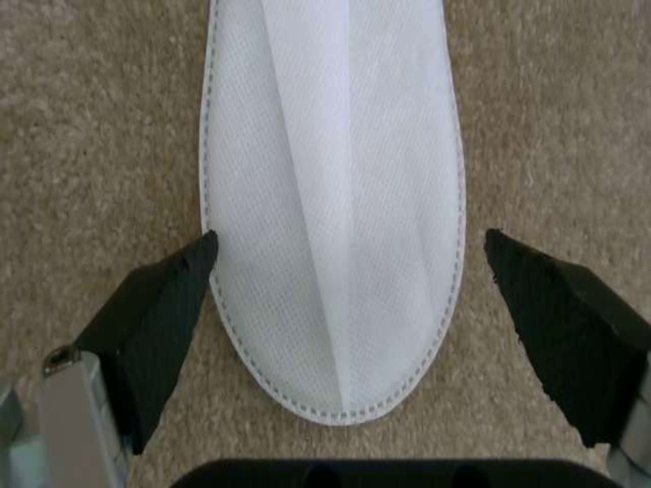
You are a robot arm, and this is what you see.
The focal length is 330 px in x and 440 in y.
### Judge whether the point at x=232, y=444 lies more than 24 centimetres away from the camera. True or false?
False.

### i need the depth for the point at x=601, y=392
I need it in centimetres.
7.5 centimetres.

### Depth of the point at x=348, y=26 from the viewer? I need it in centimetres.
13.2 centimetres.

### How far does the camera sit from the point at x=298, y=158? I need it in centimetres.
12.9 centimetres.

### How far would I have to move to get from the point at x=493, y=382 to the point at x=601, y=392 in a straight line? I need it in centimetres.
7.5 centimetres.

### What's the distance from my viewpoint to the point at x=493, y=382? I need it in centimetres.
14.7 centimetres.

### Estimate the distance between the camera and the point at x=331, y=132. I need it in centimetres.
13.1 centimetres.

